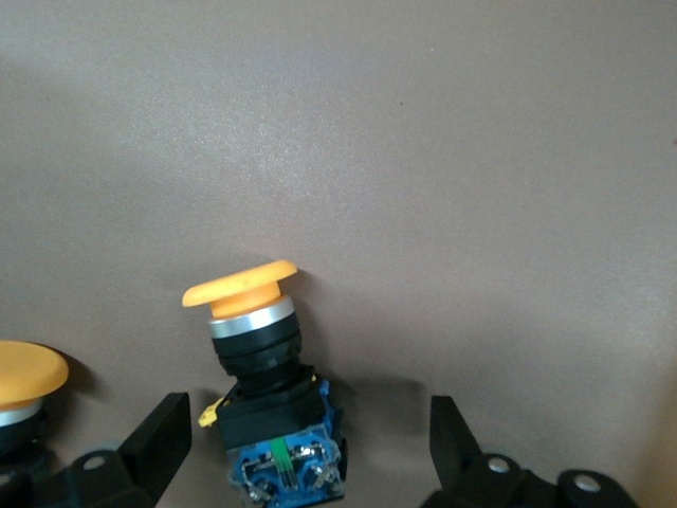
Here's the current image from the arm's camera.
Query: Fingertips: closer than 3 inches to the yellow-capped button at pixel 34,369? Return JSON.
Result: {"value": false}
